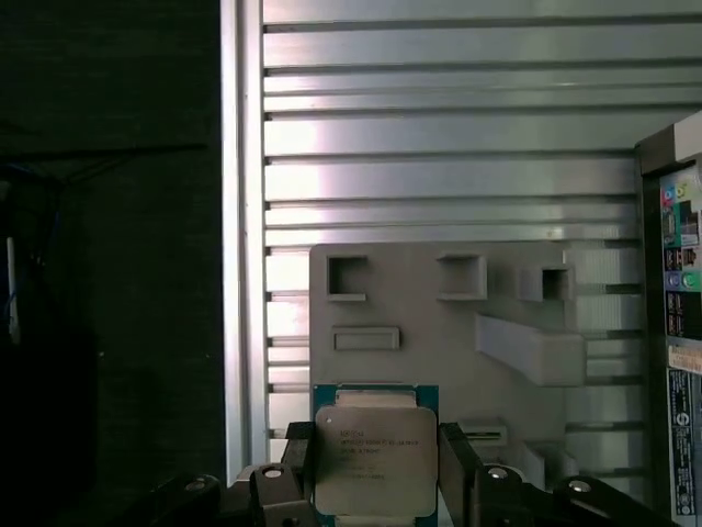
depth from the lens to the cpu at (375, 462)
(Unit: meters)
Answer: 0.149 meters
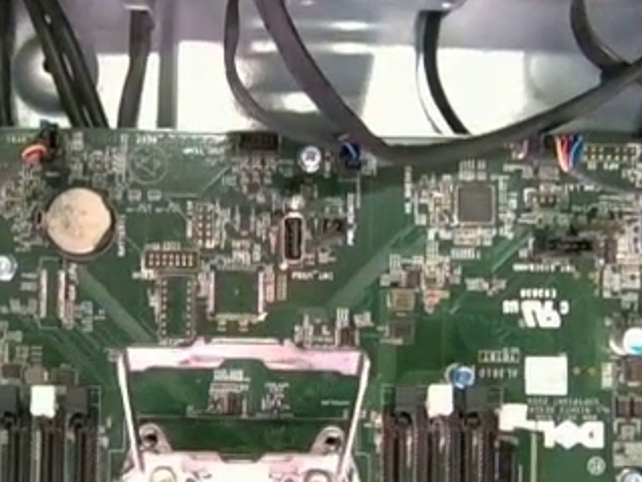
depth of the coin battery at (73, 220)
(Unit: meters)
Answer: 0.238 meters
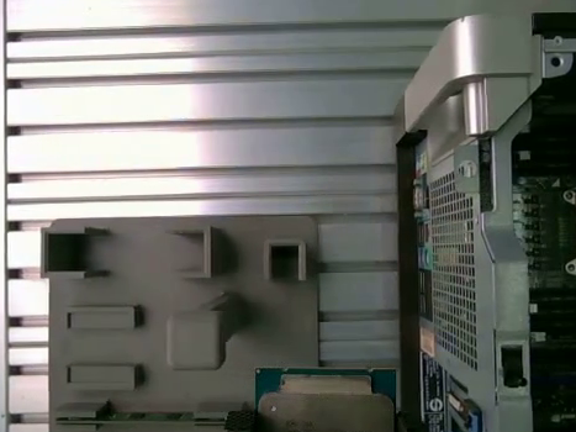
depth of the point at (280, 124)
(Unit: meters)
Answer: 0.409 meters
